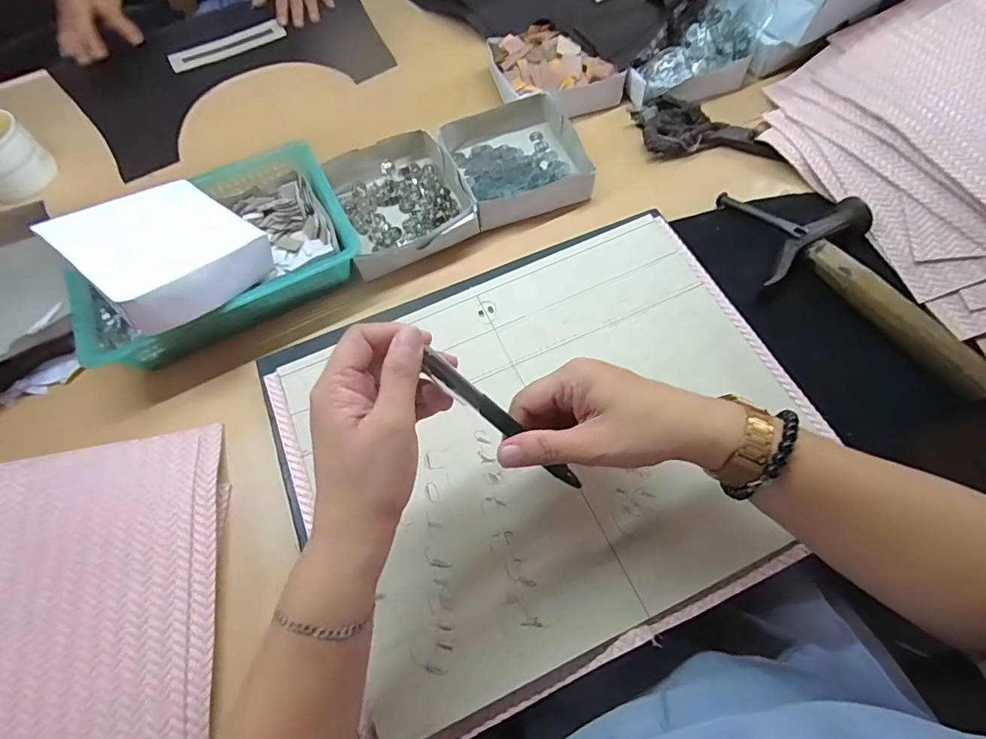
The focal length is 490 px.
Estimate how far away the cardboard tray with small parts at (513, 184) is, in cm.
54.7
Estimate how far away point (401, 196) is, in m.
0.504
